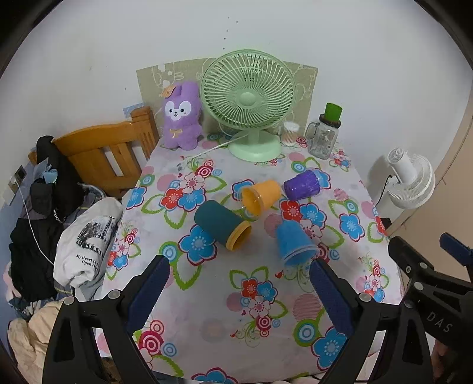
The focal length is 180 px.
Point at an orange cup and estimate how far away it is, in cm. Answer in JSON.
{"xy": [258, 196], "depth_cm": 35.9}
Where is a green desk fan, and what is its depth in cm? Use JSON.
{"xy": [247, 88], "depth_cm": 32.4}
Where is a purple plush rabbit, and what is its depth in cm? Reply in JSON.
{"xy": [183, 107], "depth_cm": 47.9}
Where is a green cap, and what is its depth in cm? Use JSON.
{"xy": [332, 113], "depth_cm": 43.5}
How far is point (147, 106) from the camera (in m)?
0.511
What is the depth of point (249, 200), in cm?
41.9
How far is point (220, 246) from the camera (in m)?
0.369
